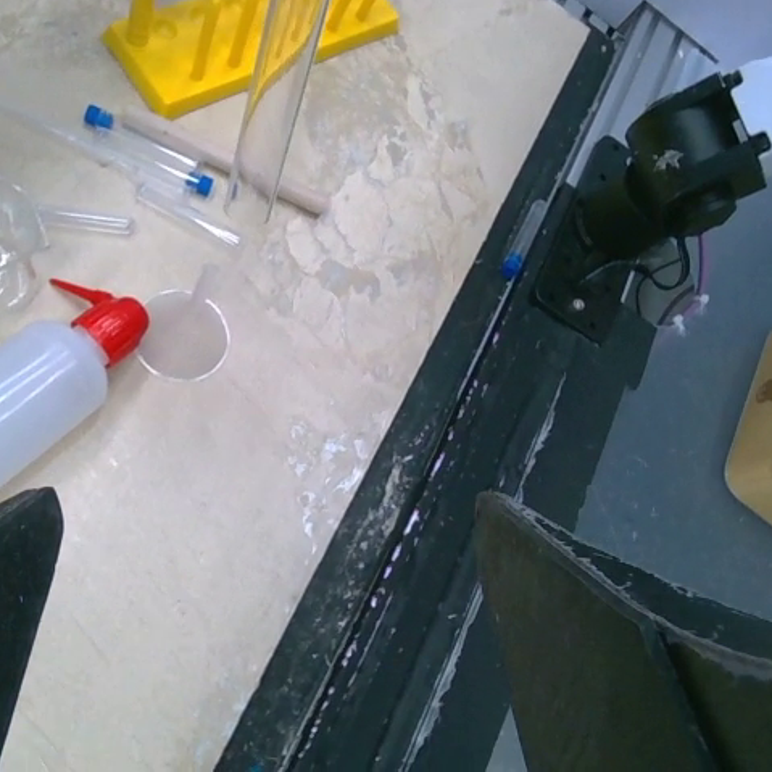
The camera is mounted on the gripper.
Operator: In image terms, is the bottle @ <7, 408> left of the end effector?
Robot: Yes
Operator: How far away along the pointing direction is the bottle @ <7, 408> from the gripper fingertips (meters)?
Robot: Approximately 0.144 m
